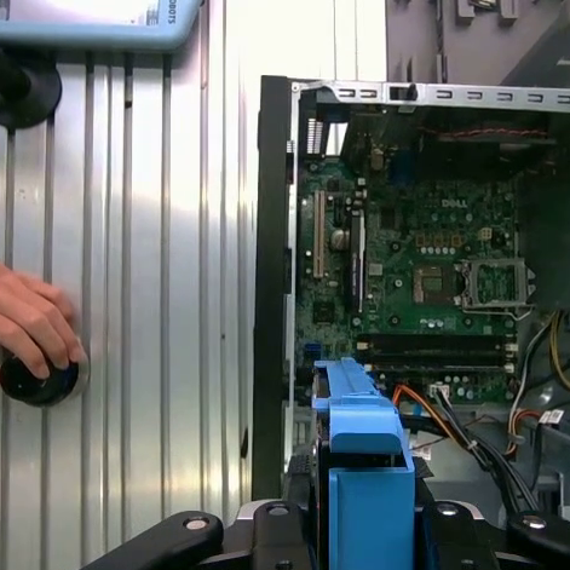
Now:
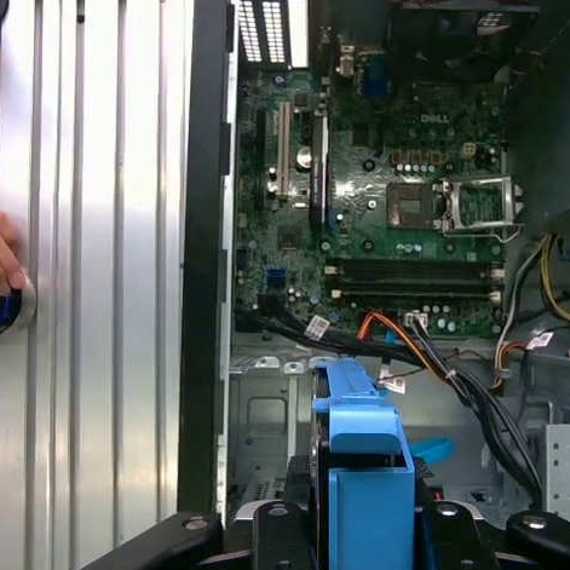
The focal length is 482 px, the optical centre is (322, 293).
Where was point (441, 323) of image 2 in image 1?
[460, 391]
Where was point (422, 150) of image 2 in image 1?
[443, 233]
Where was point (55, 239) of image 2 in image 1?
[105, 311]
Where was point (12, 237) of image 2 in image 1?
[69, 313]
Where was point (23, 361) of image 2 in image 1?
[78, 421]
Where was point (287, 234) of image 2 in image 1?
[321, 310]
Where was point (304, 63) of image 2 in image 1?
[336, 152]
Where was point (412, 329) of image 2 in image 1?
[435, 400]
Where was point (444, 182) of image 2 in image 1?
[463, 263]
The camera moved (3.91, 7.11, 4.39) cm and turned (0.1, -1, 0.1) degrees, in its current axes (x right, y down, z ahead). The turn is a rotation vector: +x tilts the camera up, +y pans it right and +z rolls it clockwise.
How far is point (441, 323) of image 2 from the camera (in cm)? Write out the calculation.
In image 1: (460, 391)
Lens distortion: small
With the camera's turn undone = (460, 391) rotated by (-0.1, 1, -0.1) degrees = (469, 392)
Parallax in y = 392 - 323 = 69 px
Pixels from centre = 392 - 293 = 99 px
Depth = (focal length * move down - pixels from centre * move ahead) / parallax = (482 * 7.11 - 99 * 4.39) / 69 = (3427.02 - 434.61) / 69 = 2992.41 / 69 = 43.4 cm
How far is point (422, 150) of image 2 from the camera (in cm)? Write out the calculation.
In image 1: (443, 233)
Lens distortion: small
With the camera's turn undone = (443, 233) rotated by (-0.1, 1, -0.1) degrees = (452, 233)
Parallax in y = 233 - 150 = 83 px
Pixels from centre = 233 - 293 = -60 px
Depth = (focal length * move down - pixels from centre * move ahead) / parallax = (482 * 7.11 - (-60) * 4.39) / 83 = (3427.02 - (-263.4)) / 83 = 3690.42 / 83 = 44.5 cm
